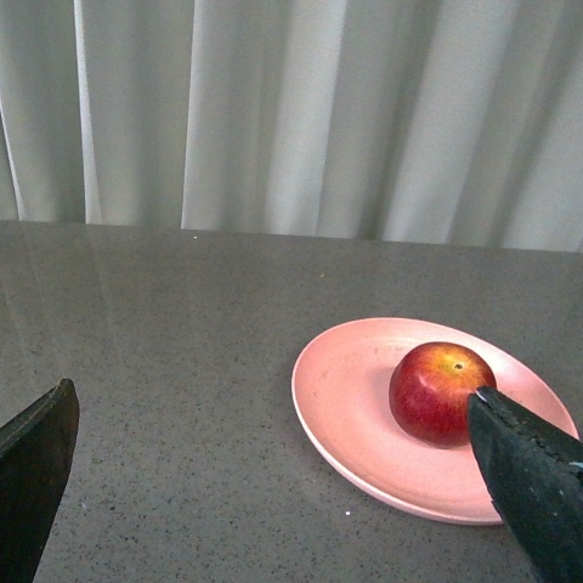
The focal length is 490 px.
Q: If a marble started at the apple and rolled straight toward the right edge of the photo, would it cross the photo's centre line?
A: no
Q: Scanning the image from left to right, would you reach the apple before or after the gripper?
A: after
